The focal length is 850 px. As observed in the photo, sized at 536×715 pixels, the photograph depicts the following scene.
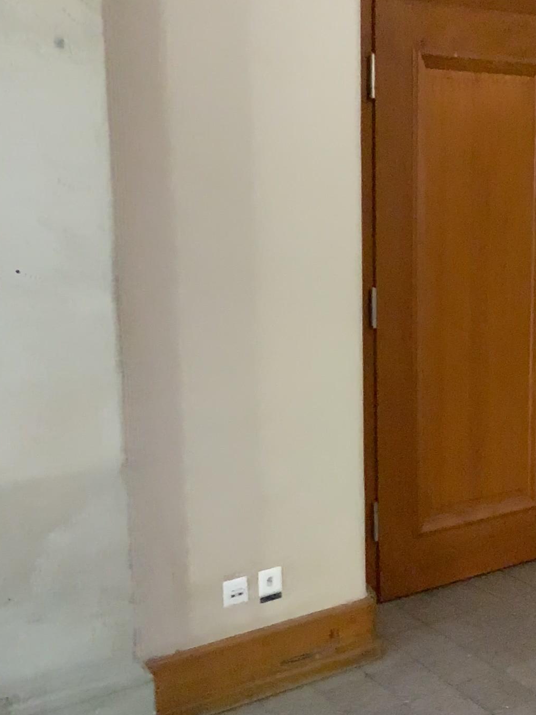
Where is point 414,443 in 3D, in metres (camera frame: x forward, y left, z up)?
(3.47, -0.60, -0.35)

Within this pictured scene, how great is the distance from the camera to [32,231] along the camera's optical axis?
7.32 feet

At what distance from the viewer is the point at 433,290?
11.2ft

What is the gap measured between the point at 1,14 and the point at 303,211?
1.07 metres

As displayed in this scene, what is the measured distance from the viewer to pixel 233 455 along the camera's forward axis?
2742 millimetres

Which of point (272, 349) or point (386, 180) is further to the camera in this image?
point (386, 180)

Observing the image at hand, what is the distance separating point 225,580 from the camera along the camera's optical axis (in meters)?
2.78

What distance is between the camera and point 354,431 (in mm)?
2938

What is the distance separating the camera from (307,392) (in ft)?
9.30

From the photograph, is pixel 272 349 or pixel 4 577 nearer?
pixel 4 577

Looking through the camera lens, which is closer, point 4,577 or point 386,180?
point 4,577

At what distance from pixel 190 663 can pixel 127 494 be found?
64cm

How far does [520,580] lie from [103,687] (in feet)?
6.40

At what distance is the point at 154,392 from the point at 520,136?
2.00 metres

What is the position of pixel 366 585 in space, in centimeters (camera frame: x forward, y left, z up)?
(307, -36, -82)

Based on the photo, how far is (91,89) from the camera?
2.30 metres

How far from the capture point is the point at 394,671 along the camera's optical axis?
9.65 feet

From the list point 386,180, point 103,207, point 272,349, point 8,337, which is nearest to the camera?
point 8,337

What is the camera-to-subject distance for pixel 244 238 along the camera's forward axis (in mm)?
2664

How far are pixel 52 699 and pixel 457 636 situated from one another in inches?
60.0

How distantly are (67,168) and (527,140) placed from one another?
214 cm

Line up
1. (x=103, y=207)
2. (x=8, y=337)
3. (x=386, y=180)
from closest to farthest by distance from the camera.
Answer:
(x=8, y=337) < (x=103, y=207) < (x=386, y=180)

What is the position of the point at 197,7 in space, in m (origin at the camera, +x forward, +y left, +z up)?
(2.49, 0.21, 1.04)
